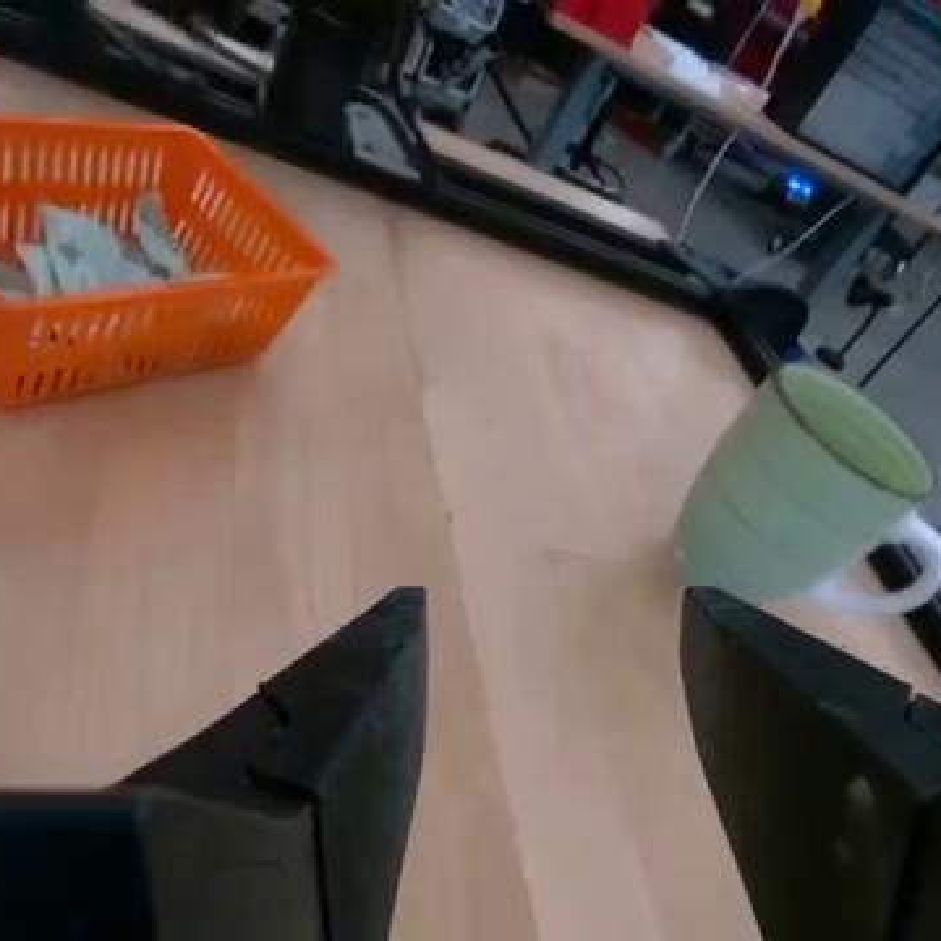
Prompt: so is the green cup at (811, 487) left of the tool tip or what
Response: no

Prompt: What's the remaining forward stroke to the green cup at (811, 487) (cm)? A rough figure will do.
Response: 24 centimeters more.

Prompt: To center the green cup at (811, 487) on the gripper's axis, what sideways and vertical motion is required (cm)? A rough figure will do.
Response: Move 13 centimeters right and 7 centimeters down.

